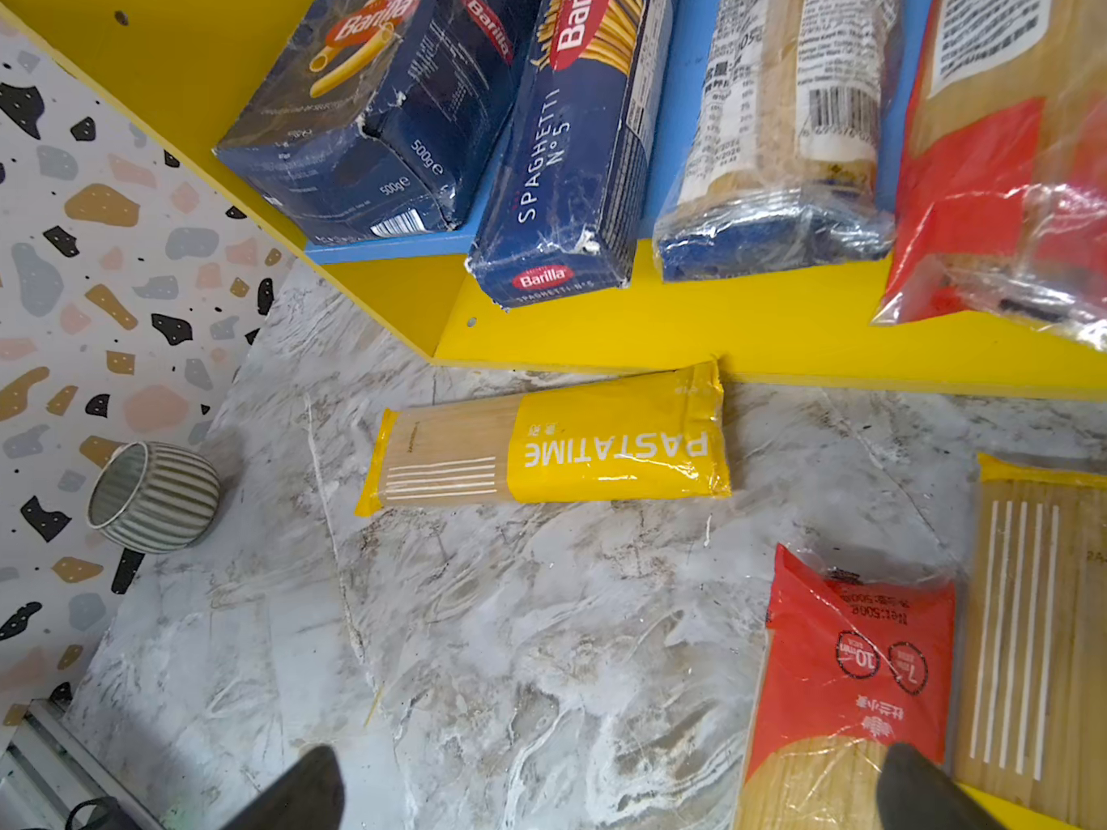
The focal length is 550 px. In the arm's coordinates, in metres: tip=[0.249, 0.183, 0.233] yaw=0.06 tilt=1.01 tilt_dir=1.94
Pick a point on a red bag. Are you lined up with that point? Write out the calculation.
Red bag: at (855, 655)
Spot straight below the gripper: (787, 765)
Gap right in the image ~ 0.038 m
Gap up in the image ~ 0.042 m
Image right, in the arm's axes = (cos(yaw), sin(yaw)) = (cos(0.06), sin(0.06)) = (0.998, 0.060)
Image up, in the arm's axes = (-sin(yaw), cos(yaw)) = (-0.060, 0.998)
Move = gap right * image right + gap up * image up = 0.038 * (0.998, 0.060) + 0.042 * (-0.060, 0.998) = (0.035, 0.044) m
New position = tip + move = (0.249, 0.183) + (0.035, 0.044) = (0.284, 0.227) m
Distance to move = sqrt(0.035**2 + 0.044**2) = 0.056 m
Lined up (within 0.02 m)? 0.056 >= 0.02, so no
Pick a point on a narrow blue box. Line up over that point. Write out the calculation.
Narrow blue box: at (569, 150)
Spot straight below the gripper: (787, 765)
Gap right in the image ~ -0.030 m
Gap up in the image ~ 0.214 m
Image right, in the arm's axes = (cos(yaw), sin(yaw)) = (cos(0.06), sin(0.06)) = (0.998, 0.060)
Image up, in the arm's axes = (-sin(yaw), cos(yaw)) = (-0.060, 0.998)
Move = gap right * image right + gap up * image up = -0.030 * (0.998, 0.060) + 0.214 * (-0.060, 0.998) = (-0.043, 0.212) m
New position = tip + move = (0.249, 0.183) + (-0.043, 0.212) = (0.206, 0.395) m
Distance to move = sqrt((-0.043)**2 + 0.212**2) = 0.216 m
Lined up already (within 0.02 m)? 0.216 >= 0.02, so no
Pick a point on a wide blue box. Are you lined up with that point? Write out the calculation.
Wide blue box: at (367, 108)
Spot straight below the gripper: (787, 765)
Gap right in the image ~ -0.119 m
Gap up in the image ~ 0.254 m
Image right, in the arm's axes = (cos(yaw), sin(yaw)) = (cos(0.06), sin(0.06)) = (0.998, 0.060)
Image up, in the arm's axes = (-sin(yaw), cos(yaw)) = (-0.060, 0.998)
Move = gap right * image right + gap up * image up = -0.119 * (0.998, 0.060) + 0.254 * (-0.060, 0.998) = (-0.134, 0.246) m
New position = tip + move = (0.249, 0.183) + (-0.134, 0.246) = (0.115, 0.429) m
Distance to move = sqrt((-0.134)**2 + 0.246**2) = 0.280 m
Lined up (within 0.02 m)? 0.280 >= 0.02, so no
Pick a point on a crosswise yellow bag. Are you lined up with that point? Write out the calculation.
Crosswise yellow bag: at (545, 449)
Spot straight below the gripper: (787, 765)
Gap right in the image ~ -0.131 m
Gap up in the image ~ 0.179 m
Image right, in the arm's axes = (cos(yaw), sin(yaw)) = (cos(0.06), sin(0.06)) = (0.998, 0.060)
Image up, in the arm's axes = (-sin(yaw), cos(yaw)) = (-0.060, 0.998)
Move = gap right * image right + gap up * image up = -0.131 * (0.998, 0.060) + 0.179 * (-0.060, 0.998) = (-0.141, 0.171) m
New position = tip + move = (0.249, 0.183) + (-0.141, 0.171) = (0.108, 0.354) m
Distance to move = sqrt((-0.141)**2 + 0.171**2) = 0.222 m
Lined up (within 0.02 m)? 0.222 >= 0.02, so no
